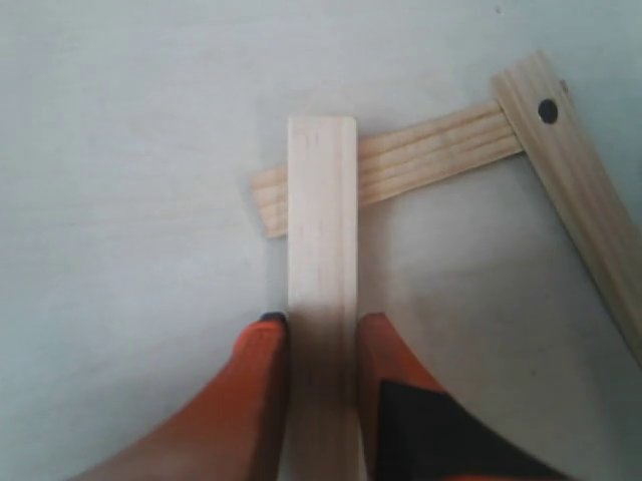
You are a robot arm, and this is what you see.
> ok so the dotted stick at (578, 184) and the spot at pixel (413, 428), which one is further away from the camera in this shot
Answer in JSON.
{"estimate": "dotted stick at (578, 184)"}
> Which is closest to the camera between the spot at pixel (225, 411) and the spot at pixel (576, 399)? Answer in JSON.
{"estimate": "spot at pixel (225, 411)"}
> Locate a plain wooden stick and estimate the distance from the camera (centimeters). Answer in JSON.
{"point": [324, 219], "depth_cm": 11.5}
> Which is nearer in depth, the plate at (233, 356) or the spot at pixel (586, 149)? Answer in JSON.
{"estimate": null}
